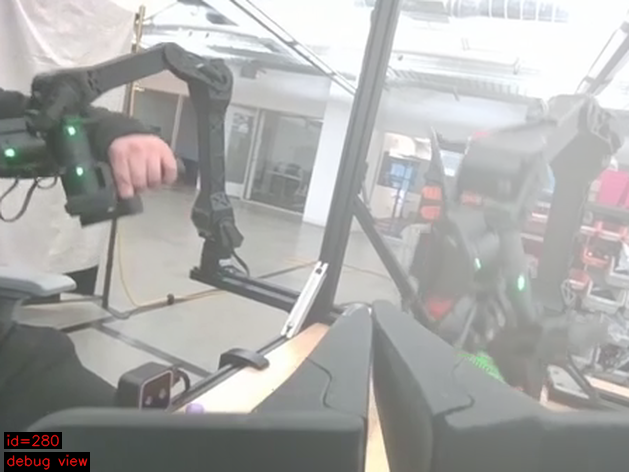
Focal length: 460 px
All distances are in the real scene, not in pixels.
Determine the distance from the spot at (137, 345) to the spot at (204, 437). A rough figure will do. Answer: 2.4 meters
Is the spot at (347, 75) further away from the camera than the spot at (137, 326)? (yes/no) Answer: Yes
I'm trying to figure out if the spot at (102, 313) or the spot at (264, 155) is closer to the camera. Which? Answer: The spot at (102, 313)
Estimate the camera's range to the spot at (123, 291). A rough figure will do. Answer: 2.8 meters
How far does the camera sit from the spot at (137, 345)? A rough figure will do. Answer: 2.2 meters
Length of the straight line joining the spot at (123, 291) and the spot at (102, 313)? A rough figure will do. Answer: 0.3 meters
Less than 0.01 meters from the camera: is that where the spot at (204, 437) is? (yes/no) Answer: No
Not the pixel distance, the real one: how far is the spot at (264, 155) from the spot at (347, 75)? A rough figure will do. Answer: 1.1 meters
